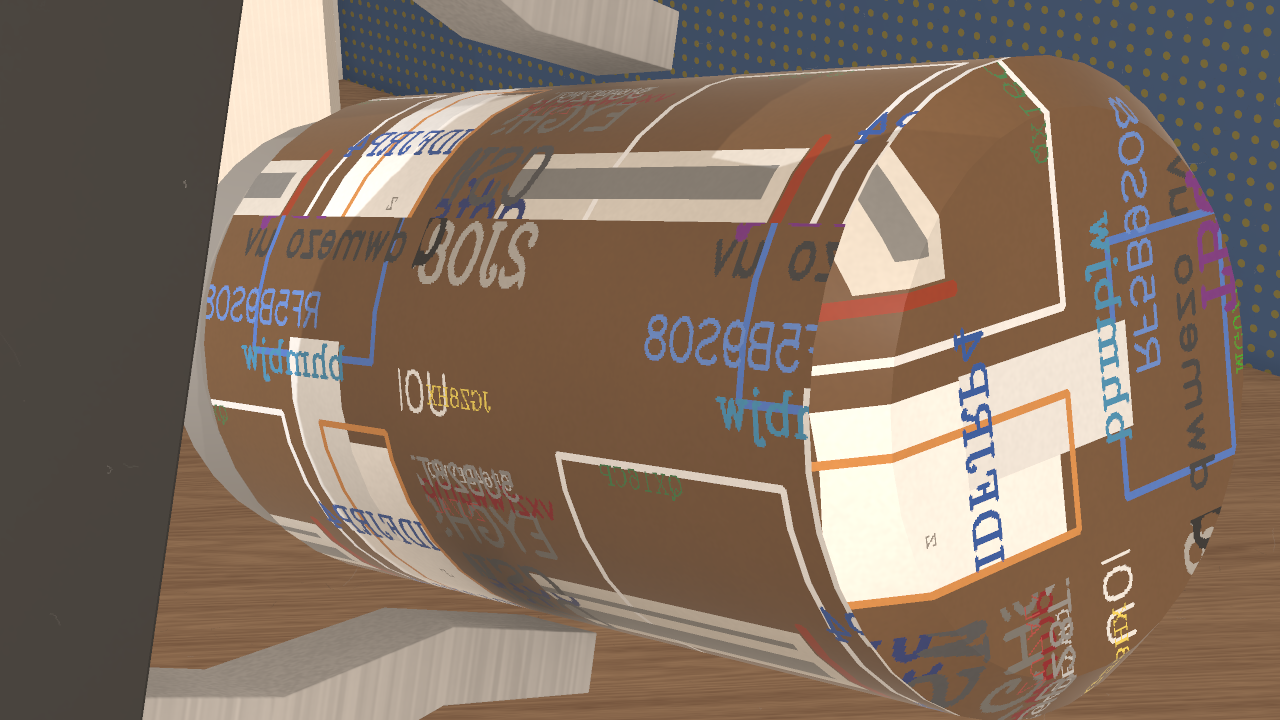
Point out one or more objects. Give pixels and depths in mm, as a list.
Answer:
- jar (745, 364): 220 mm

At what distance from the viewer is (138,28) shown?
8.21 inches

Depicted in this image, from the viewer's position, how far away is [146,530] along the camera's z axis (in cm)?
21.3

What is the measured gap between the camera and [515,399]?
0.25 m

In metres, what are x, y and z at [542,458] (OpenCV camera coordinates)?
(-0.012, 0.012, 0.249)

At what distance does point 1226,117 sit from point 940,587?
2.45 metres

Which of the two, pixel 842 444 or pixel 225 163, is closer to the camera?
pixel 842 444

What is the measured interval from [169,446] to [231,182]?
0.12 m

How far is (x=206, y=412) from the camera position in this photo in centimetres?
31.9

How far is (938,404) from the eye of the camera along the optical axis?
21.7 cm

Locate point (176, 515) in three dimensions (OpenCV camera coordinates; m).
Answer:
(-0.521, 0.175, 2.283)

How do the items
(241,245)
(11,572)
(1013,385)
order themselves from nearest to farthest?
1. (11,572)
2. (1013,385)
3. (241,245)

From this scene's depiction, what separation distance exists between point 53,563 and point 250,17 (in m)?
2.79

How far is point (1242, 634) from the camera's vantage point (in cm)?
202.1

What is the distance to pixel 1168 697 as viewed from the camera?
75.53 inches

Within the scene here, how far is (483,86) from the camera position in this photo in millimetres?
3636

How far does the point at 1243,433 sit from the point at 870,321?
2.34 m

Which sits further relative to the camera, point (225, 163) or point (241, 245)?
point (225, 163)
